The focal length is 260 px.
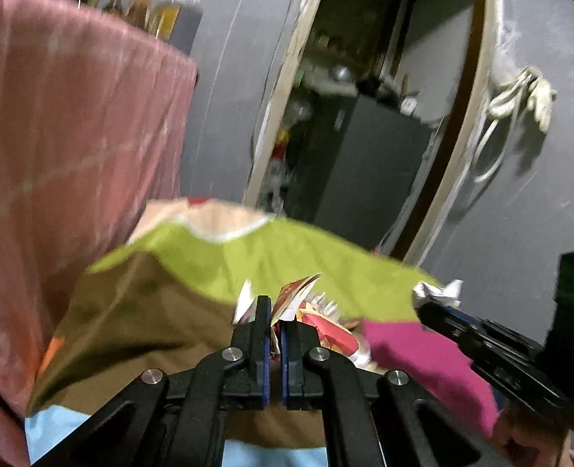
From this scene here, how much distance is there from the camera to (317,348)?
81 mm

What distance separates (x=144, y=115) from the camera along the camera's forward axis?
283 mm

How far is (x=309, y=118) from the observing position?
1522 mm

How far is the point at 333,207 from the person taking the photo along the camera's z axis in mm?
1223

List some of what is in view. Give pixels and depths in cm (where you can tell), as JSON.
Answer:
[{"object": "white scrap", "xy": [437, 291]}, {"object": "red wrapper", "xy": [327, 332], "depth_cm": 12.9}, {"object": "quilt", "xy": [270, 257], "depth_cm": 32.2}]

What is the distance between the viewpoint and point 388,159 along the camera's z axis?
1.15m

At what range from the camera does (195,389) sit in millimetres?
58

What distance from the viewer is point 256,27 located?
51.3cm

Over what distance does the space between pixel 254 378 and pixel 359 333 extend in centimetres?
21.1

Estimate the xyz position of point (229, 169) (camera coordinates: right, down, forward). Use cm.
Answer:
(-16.2, -18.4, 70.4)

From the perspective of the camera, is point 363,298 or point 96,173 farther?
point 363,298

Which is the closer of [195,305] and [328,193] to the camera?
[195,305]

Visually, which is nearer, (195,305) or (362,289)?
(195,305)

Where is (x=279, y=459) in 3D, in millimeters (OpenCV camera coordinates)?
(-2, 140, 113)

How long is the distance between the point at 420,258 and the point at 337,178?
20.27 inches

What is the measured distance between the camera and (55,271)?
17.8 centimetres

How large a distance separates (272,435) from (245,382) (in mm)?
105

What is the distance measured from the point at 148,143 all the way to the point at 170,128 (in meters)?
0.11
